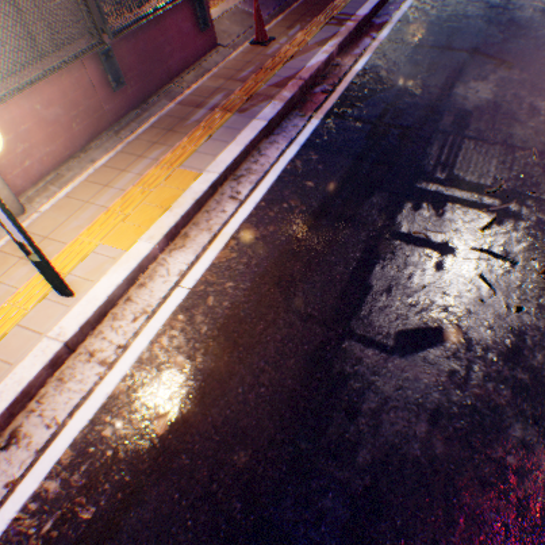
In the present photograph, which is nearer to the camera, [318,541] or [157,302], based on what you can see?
[318,541]

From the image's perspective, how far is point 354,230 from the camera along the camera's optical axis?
5.09m

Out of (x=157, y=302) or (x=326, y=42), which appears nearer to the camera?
(x=157, y=302)

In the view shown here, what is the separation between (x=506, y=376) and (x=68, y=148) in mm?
6111

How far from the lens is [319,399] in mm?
3753

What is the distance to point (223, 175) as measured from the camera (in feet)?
19.4

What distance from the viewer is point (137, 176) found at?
19.8 feet

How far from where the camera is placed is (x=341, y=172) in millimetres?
5889

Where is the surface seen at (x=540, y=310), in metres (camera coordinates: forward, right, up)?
(3.97, 2.68, -0.38)

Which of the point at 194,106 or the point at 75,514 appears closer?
the point at 75,514

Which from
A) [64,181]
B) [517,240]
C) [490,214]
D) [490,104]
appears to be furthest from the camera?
[490,104]

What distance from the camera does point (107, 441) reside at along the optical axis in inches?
151

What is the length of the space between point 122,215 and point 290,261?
6.98ft

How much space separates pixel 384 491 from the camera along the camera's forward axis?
317cm

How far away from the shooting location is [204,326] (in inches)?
176

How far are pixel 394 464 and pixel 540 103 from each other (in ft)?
20.6

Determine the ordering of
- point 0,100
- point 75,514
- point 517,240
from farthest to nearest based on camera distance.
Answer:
point 0,100, point 517,240, point 75,514

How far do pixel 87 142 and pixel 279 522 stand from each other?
18.5 feet

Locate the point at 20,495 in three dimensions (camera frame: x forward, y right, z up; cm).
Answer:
(366, -191, -173)

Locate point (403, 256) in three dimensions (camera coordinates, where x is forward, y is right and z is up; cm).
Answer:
(471, 150, 18)

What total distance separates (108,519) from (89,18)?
574 centimetres

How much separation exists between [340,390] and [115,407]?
6.50 ft

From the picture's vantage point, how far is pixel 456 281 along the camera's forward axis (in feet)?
14.3
